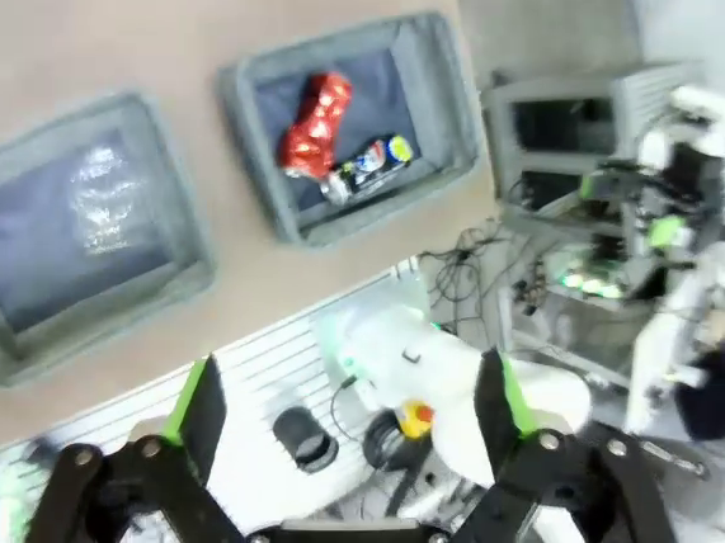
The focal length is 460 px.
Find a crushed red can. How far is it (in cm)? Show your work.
Pixel: (306, 149)
Edge pixels: (301, 176), (328, 74)
Apparent size = √((328 − 301)² + (176 − 74)²) = 106 px
Actual size ≈ 12.0 cm
Depth = focal length × actual size / apparent size = 460 × 12.0 / 106 = 52.1 cm
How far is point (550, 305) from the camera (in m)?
2.302
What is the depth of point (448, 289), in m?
1.898
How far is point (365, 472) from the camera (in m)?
0.911
